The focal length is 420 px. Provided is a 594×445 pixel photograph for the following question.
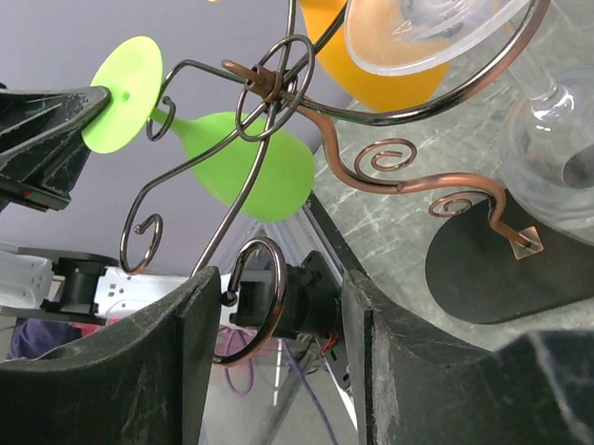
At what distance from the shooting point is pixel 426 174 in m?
0.517

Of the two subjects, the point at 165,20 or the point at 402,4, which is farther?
the point at 165,20

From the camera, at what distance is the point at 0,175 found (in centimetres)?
25.1

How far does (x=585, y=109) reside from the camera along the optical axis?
6.23 inches

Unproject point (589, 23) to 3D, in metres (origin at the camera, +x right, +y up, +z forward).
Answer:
(0.291, 0.198, 0.408)

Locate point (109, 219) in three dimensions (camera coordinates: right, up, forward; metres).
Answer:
(-0.320, 0.005, 0.703)

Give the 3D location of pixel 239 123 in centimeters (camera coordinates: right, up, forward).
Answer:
(-2.9, 5.0, 21.2)

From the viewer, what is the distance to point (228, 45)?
1.941 ft

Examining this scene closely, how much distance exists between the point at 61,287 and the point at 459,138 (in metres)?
0.523

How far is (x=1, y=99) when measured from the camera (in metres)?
0.277

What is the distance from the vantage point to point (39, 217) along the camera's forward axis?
0.659 meters

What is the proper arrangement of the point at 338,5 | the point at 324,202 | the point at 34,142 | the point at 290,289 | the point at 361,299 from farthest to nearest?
1. the point at 324,202
2. the point at 290,289
3. the point at 338,5
4. the point at 34,142
5. the point at 361,299

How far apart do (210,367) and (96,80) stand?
241 millimetres

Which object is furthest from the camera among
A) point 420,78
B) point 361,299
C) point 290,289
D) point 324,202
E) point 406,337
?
point 324,202

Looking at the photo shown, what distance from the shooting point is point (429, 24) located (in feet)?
0.364

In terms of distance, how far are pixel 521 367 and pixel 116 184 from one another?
2.327 ft

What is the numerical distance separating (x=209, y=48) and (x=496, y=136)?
0.398 metres

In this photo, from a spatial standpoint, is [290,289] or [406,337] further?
[290,289]

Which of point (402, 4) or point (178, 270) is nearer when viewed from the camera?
point (402, 4)

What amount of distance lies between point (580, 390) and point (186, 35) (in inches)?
24.44

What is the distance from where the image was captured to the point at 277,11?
0.584m

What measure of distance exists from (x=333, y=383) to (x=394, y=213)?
0.780ft

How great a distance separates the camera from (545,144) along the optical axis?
6.76 inches
